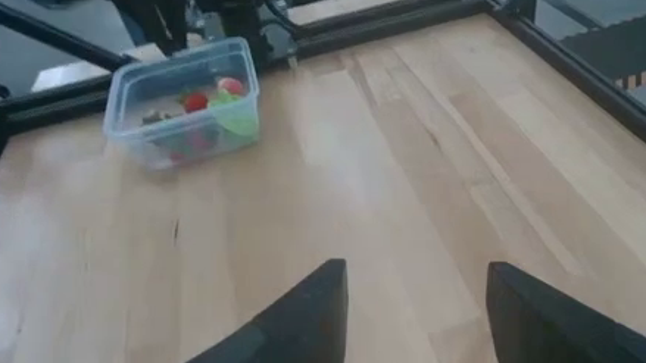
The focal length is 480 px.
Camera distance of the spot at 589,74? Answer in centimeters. 54.6
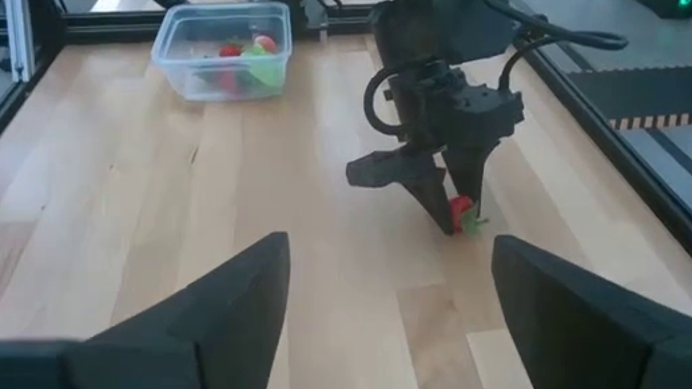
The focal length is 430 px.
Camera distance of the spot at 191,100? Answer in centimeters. 58.2
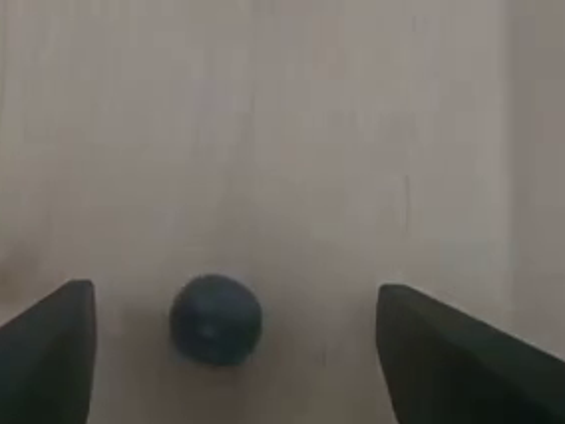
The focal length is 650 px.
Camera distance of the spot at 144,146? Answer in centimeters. 12.3
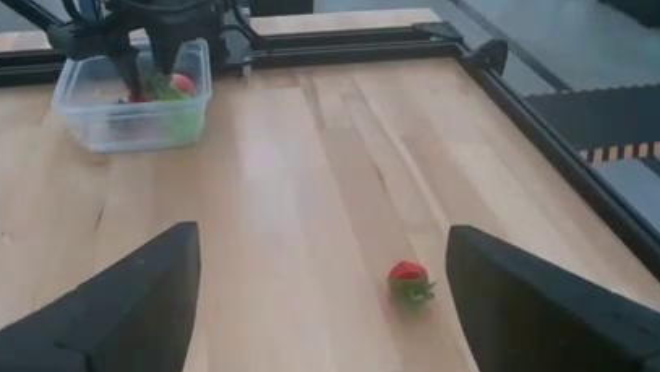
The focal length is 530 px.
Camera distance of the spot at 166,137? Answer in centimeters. 57.8
